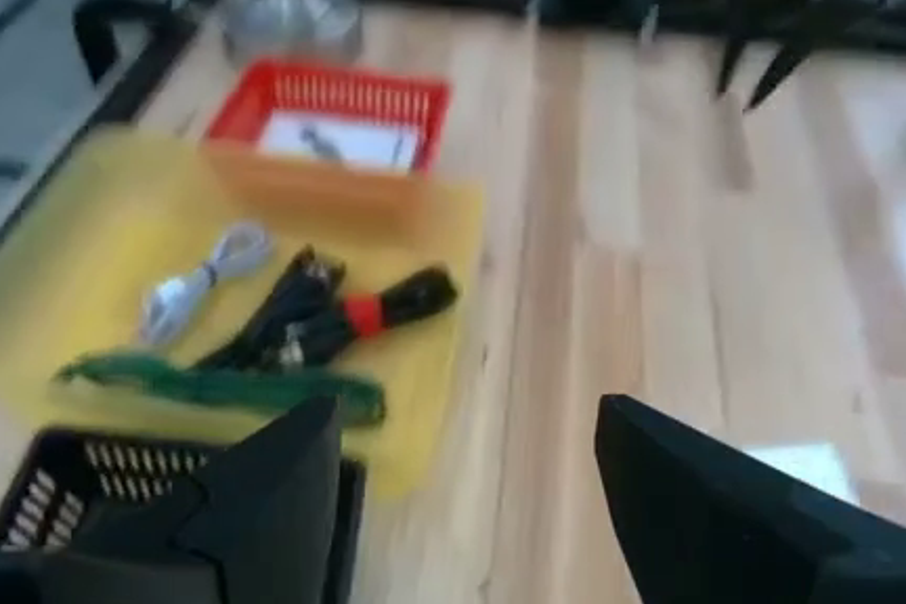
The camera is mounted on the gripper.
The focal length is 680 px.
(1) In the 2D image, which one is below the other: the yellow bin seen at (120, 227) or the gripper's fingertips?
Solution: In the 2D image, the gripper's fingertips are below the yellow bin seen at (120, 227).
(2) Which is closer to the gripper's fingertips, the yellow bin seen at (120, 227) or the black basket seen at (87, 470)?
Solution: For the yellow bin seen at (120, 227) versus the black basket seen at (87, 470), the item nearer the tool tip is the black basket.
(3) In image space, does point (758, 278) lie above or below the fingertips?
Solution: Point (758, 278) appears above the fingertips in the image.
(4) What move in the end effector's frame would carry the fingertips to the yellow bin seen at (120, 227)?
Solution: The TCP reaches the yellow bin seen at (120, 227) after a tool-frame translation of 0.206 m to the left, 0.049 m down and 0.348 m forward.
